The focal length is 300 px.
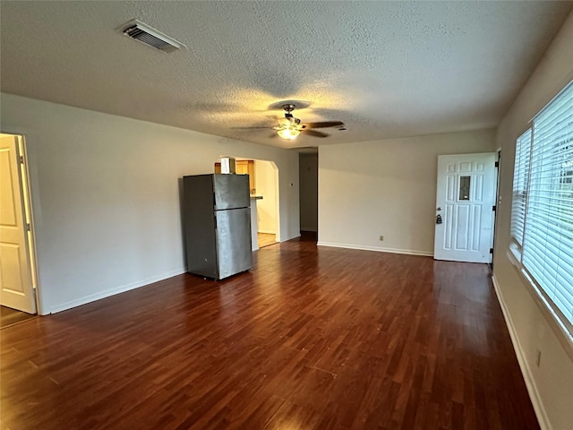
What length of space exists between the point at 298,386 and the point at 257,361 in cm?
45

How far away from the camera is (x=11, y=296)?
3.55 m

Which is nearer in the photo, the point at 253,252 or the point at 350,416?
the point at 350,416

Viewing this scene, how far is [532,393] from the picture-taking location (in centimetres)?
195

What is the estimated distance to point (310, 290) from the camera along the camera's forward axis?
403cm

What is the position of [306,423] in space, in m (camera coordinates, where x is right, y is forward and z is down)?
(0.12, 1.79, 1.24)

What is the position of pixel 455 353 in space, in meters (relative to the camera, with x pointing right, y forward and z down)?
(1.40, 2.49, 1.15)

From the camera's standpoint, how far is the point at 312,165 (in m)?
9.08

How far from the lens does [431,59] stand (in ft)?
7.41

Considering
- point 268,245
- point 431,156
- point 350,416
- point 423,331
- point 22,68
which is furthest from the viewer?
point 268,245

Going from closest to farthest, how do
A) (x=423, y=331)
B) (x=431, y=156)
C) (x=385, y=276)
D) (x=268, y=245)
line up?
(x=423, y=331), (x=385, y=276), (x=431, y=156), (x=268, y=245)

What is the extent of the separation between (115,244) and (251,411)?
3.07 meters

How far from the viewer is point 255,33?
1848 mm

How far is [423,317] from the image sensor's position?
10.4 ft

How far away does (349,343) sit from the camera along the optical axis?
2678 millimetres

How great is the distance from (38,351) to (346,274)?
3780 millimetres

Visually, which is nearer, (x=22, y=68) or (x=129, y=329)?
(x=22, y=68)

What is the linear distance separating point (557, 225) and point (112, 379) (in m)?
3.14

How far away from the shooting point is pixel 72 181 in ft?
11.6

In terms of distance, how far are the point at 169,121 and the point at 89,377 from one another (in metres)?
3.23

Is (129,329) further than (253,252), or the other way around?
(253,252)

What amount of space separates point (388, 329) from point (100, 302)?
11.1ft

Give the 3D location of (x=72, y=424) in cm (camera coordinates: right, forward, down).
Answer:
(-129, 181, 126)
